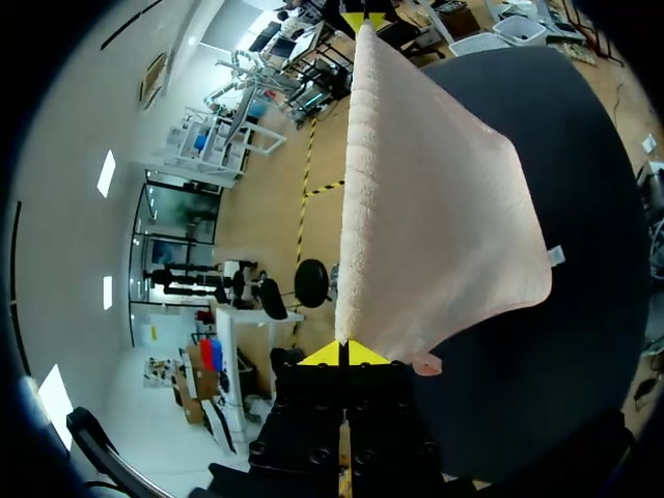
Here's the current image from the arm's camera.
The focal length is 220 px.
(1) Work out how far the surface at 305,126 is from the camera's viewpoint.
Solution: Close to 227 centimeters.
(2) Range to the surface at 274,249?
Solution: Around 234 centimeters.
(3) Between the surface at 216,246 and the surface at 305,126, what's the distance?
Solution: About 302 centimeters, straight-line.
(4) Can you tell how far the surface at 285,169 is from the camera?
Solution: Roughly 241 centimeters.
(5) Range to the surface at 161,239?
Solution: About 315 centimeters from the camera.
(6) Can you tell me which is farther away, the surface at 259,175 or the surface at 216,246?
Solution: It would be the surface at 216,246.
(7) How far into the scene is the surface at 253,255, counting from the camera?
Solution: Estimated at 268 centimeters.
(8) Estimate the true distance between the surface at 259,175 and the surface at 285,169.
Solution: It comes to 74 centimeters.
